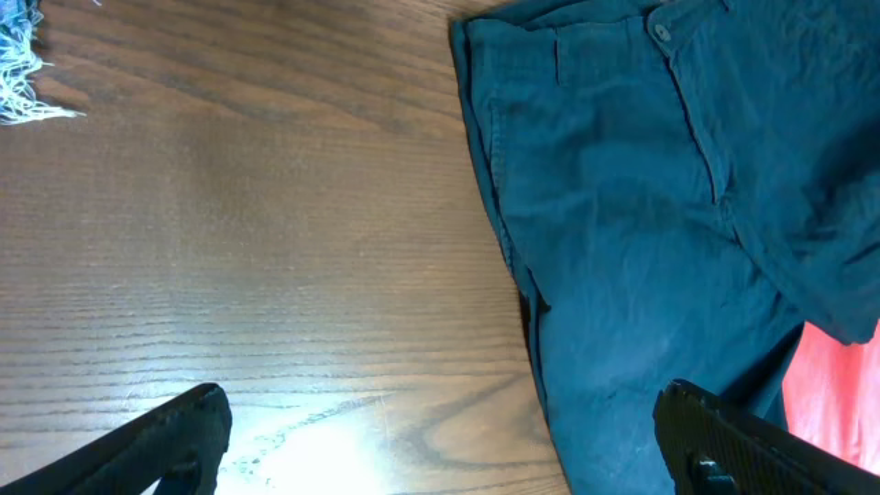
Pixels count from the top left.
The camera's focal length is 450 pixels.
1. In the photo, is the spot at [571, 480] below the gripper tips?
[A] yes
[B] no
A
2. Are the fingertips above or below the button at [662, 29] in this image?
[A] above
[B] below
B
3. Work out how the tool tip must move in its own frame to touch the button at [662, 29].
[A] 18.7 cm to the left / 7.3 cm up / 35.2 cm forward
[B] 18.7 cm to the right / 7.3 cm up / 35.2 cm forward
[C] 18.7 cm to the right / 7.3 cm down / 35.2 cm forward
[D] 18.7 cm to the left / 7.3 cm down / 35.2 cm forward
B
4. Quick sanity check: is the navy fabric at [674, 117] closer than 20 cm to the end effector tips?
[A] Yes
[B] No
B
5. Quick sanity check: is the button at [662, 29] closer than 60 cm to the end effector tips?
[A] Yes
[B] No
A
